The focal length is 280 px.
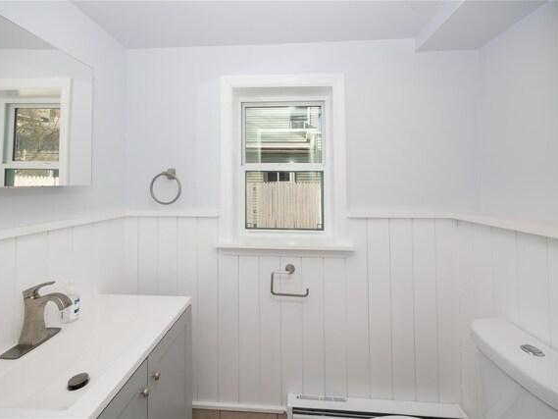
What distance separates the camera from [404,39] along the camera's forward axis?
5.30 ft

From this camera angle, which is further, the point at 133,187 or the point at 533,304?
the point at 133,187

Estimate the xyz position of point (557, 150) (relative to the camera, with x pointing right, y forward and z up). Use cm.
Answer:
(112, 115, 24)

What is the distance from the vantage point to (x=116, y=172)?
1601 millimetres

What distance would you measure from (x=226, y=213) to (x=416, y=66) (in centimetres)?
139

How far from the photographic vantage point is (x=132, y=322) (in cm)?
118

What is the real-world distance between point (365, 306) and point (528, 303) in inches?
28.0

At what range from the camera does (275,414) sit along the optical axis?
5.32ft

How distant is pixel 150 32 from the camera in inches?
59.8

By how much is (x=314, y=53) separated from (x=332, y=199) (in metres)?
0.87

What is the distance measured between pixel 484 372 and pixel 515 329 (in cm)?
22

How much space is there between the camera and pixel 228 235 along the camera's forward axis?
165 centimetres

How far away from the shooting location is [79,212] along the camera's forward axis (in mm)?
1317

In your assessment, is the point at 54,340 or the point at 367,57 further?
the point at 367,57

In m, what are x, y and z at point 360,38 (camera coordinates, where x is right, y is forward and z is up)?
(0.46, 1.60, 0.98)

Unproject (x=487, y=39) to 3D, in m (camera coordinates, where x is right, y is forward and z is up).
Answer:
(1.10, 1.50, 0.90)

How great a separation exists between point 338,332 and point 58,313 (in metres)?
1.39

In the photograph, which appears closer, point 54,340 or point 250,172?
point 54,340

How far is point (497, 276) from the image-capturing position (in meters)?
1.33

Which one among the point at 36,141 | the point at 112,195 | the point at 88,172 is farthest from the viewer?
the point at 112,195

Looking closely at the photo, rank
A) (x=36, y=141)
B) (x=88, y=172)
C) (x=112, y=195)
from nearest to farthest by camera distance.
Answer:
(x=36, y=141), (x=88, y=172), (x=112, y=195)

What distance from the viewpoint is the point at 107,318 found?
3.95ft

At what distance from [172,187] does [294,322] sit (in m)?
1.09
